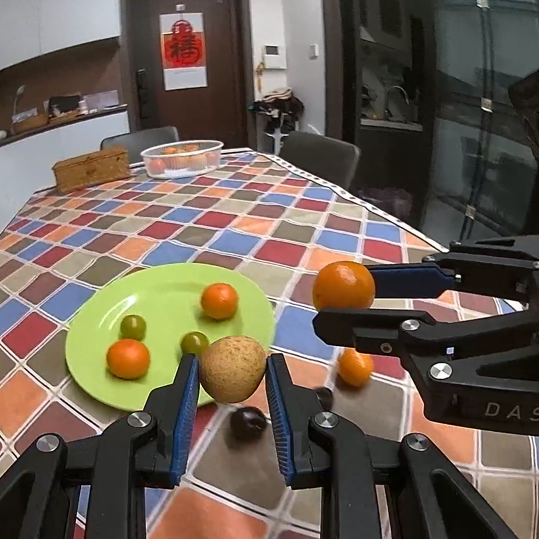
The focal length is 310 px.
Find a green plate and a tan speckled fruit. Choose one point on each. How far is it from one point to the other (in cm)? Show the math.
Green plate: at (164, 294), depth ≈ 36.9 cm
Tan speckled fruit: at (234, 362), depth ≈ 11.3 cm
Offset in the image plane ≈ 8.4 cm
Depth offset = 36.9 - 11.3 = 25.6 cm
Total distance = √(offset in the image plane² + depth offset²) = √(8.4² + 25.6²) = 26.9 cm
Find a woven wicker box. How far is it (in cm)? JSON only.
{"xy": [105, 166], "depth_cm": 87.0}
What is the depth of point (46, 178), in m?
1.654
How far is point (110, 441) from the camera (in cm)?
7.0
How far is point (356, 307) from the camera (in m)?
0.124
